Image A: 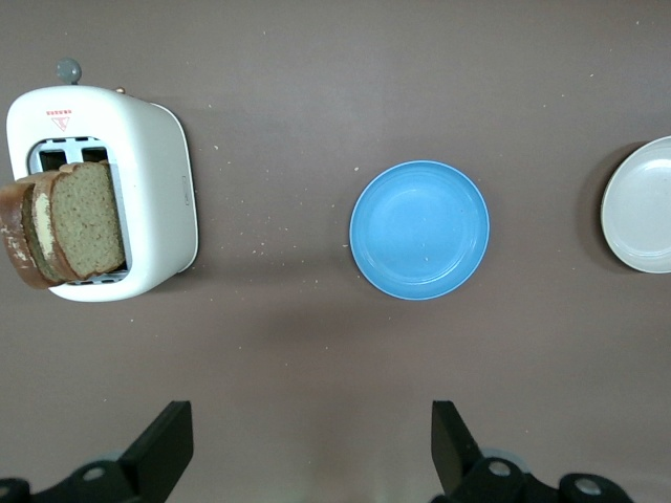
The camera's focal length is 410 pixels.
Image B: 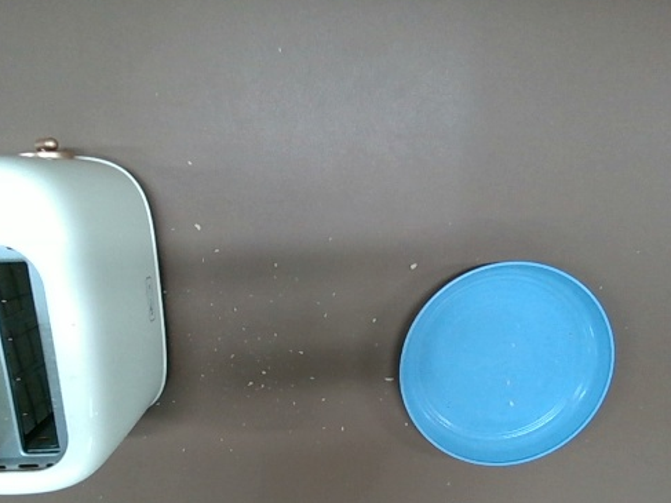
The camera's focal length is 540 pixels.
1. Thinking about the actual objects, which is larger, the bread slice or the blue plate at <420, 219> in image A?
The blue plate.
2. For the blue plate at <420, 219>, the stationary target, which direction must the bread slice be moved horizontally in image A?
Right.
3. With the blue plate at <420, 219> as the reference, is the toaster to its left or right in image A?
Left.
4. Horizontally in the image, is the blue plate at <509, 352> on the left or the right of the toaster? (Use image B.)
Right.
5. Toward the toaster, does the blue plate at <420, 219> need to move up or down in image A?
Up.
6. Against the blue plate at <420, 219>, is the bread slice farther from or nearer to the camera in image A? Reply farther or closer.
Closer.
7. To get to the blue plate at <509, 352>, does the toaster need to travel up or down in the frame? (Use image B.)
Down.
